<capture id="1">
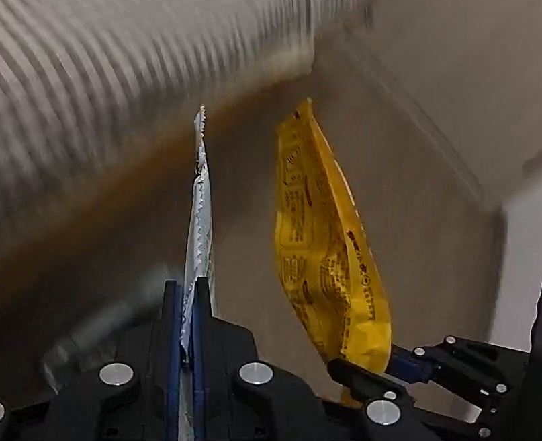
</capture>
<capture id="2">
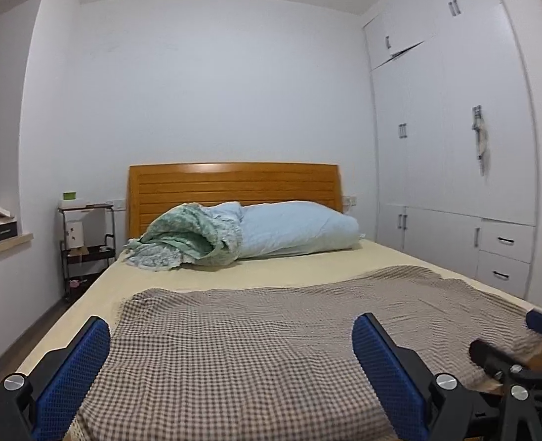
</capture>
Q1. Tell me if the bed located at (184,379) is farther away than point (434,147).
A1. No

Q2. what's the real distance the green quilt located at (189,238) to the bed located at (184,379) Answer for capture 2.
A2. It comes to 98.6 cm.

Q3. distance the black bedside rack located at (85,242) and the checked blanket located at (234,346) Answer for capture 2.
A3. Close to 175.5 cm.

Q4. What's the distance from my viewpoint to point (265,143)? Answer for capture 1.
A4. 90.4 cm.

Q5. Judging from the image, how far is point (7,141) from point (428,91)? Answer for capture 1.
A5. Looks like 136.9 cm.

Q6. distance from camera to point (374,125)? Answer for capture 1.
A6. It's roughly 117.7 cm from the lens.

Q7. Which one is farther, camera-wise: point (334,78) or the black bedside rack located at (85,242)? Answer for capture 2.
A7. It would be point (334,78).

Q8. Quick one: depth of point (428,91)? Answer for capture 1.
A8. The camera is 130.0 cm from point (428,91).

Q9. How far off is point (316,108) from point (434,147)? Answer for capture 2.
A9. It's about 110.1 cm.

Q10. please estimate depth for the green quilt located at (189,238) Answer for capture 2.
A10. Approximately 148.0 cm.

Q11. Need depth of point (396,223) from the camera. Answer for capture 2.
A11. 254.9 cm from the camera.

